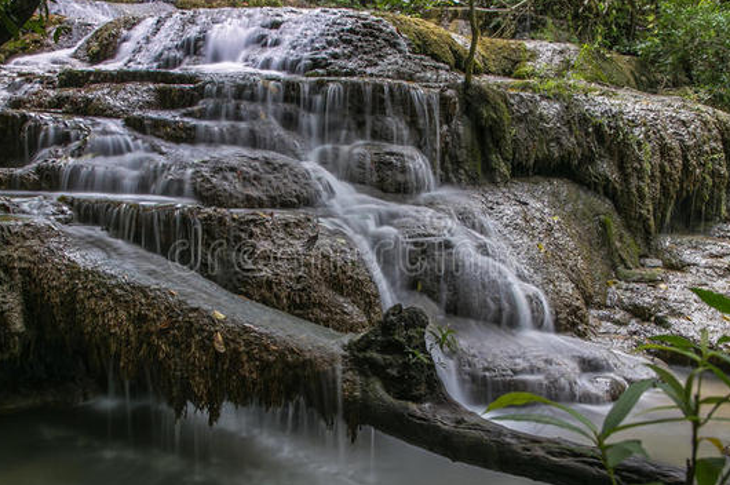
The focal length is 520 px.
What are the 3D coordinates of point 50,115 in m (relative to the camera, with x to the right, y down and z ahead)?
(-3.17, -1.28, 5.24)

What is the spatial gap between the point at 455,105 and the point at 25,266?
15.8 feet

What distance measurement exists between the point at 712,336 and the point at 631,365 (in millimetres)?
1265

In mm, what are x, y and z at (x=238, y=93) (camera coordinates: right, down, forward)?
(-1453, -1724, 6017)

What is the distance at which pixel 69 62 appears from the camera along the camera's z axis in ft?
27.3

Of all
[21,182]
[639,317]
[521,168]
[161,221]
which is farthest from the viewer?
[521,168]

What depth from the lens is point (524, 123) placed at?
6.61m

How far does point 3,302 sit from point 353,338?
6.46 ft

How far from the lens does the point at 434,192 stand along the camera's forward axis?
19.2 feet

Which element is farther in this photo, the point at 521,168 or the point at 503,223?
the point at 521,168

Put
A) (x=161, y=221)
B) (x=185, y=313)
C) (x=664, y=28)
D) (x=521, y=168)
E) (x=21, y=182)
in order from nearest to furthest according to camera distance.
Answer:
(x=185, y=313), (x=161, y=221), (x=21, y=182), (x=521, y=168), (x=664, y=28)

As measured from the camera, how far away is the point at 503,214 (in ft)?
18.8

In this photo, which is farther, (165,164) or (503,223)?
(503,223)

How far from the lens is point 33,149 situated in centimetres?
497

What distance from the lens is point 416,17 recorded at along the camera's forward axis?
9.42 metres

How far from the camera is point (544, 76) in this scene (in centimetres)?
811

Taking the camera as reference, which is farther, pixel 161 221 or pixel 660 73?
pixel 660 73

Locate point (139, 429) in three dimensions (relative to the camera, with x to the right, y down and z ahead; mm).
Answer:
(-1435, 1189, 3329)

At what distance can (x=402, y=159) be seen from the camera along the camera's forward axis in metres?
5.61

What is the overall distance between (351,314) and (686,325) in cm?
361

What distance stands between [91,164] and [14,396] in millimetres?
2132

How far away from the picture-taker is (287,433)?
311cm

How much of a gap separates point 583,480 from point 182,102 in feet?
18.3
